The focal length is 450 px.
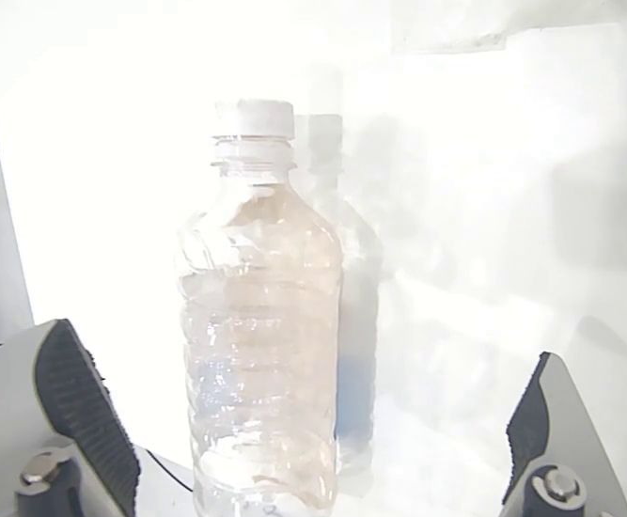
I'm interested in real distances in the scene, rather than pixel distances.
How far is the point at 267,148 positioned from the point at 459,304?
9.2 cm

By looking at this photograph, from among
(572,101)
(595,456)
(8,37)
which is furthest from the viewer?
(8,37)

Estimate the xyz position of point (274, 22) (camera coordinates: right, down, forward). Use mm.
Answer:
(-15, -93, 192)

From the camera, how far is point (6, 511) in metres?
0.07

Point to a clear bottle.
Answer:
(257, 276)

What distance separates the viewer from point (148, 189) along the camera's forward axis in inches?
9.62

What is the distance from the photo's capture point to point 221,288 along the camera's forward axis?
0.540 ft

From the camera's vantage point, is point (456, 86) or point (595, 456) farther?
point (456, 86)

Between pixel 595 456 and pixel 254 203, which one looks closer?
pixel 595 456

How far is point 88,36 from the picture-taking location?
24.4cm

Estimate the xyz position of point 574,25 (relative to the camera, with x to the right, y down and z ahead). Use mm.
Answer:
(79, -70, 143)

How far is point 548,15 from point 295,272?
11.3cm

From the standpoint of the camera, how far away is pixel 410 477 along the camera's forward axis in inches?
7.78

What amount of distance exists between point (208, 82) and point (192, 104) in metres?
0.01

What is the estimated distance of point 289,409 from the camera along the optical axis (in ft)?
0.56

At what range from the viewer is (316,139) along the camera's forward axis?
0.630 ft

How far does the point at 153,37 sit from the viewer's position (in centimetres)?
22.4

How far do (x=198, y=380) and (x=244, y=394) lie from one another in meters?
0.02
